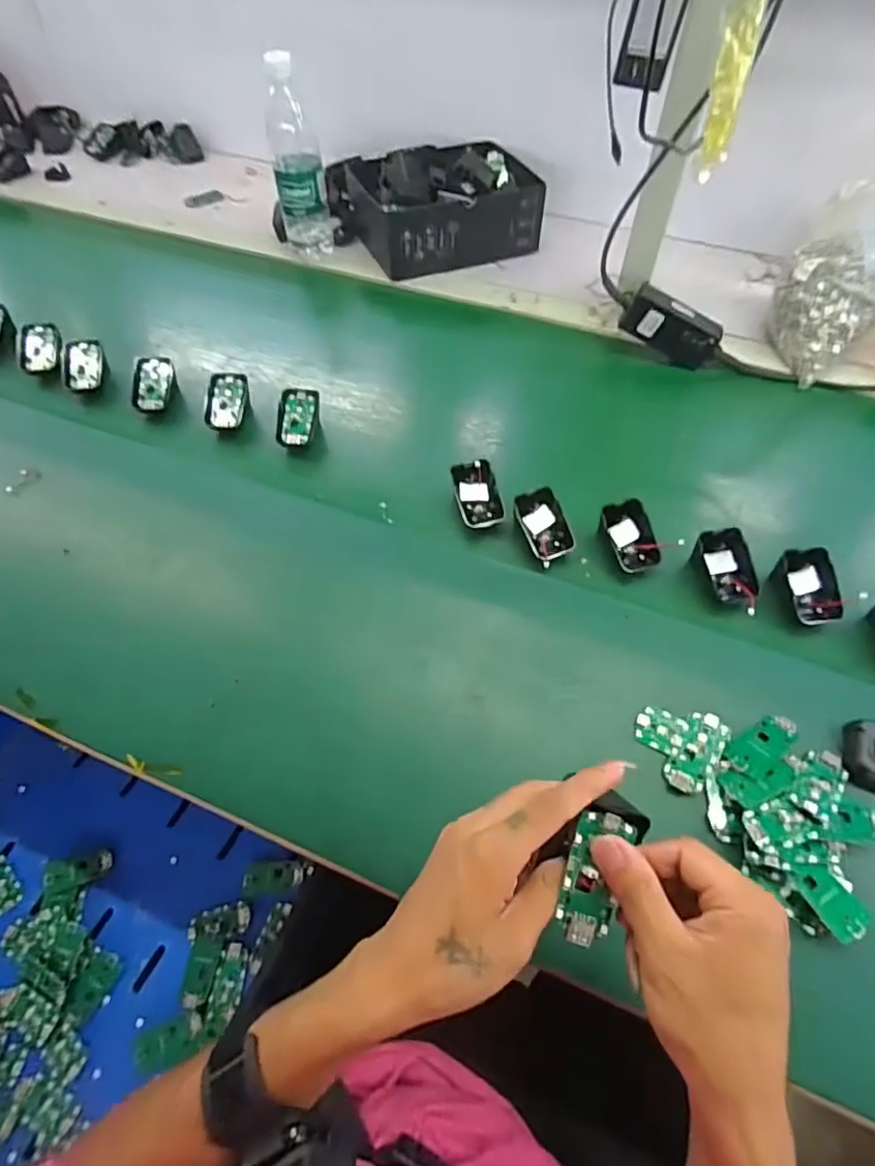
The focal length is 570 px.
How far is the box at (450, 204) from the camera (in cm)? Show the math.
Edges: (353, 225), (546, 188)
Physical size ≈ 28.9 cm
Size in pixels = √((546 − 353)² + (225 − 188)²) = 197 px
Depth = focal length × physical size / size in pixels = 570 × 28.9 / 197 = 83.6 cm
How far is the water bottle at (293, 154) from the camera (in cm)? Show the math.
Edges: (276, 49), (312, 257)
Physical size ≈ 28.7 cm
Size in pixels = √((312 − 276)² + (257 − 49)²) = 211 px
Depth = focal length × physical size / size in pixels = 570 × 28.7 / 211 = 77.5 cm
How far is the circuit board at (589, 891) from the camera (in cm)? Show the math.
Edges: (613, 812), (570, 943)
Physical size ≈ 7.2 cm
Size in pixels = √((613 − 570)² + (943 − 812)²) = 138 px
Depth = focal length × physical size / size in pixels = 570 × 7.2 / 138 = 29.7 cm
